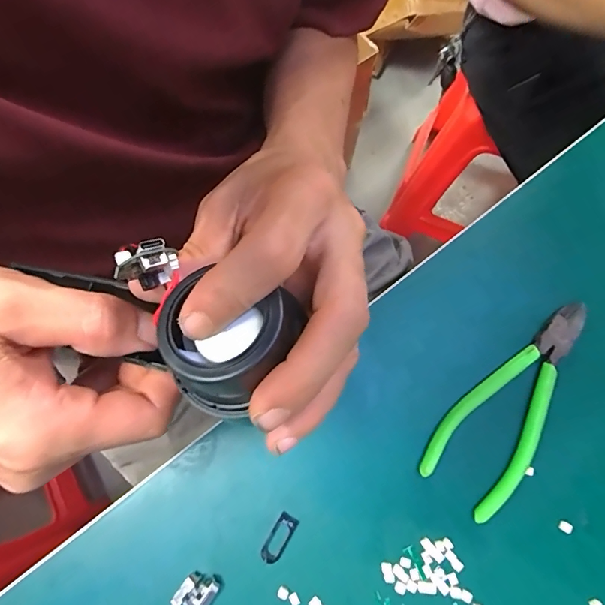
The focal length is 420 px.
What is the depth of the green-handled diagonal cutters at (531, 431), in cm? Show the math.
Edge pixels: (582, 302), (476, 523)
True size ≈ 15.8 cm
Apparent size = √((582 - 476)² + (523 - 302)²) = 245 px
Depth = focal length × true size / apparent size = 420 × 15.8 / 245 = 27.1 cm
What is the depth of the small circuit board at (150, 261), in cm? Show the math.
Edge pixels: (115, 264), (179, 264)
True size ≈ 2.4 cm
Apparent size = 179 - 115 = 64 px
Depth = focal length × true size / apparent size = 420 × 2.4 / 64 = 15.8 cm
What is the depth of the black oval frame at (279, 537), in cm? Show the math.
Edge pixels: (292, 515), (266, 563)
True size ≈ 3.3 cm
Apparent size = √((292 - 266)² + (563 - 515)²) = 55 px
Depth = focal length × true size / apparent size = 420 × 3.3 / 55 = 25.2 cm
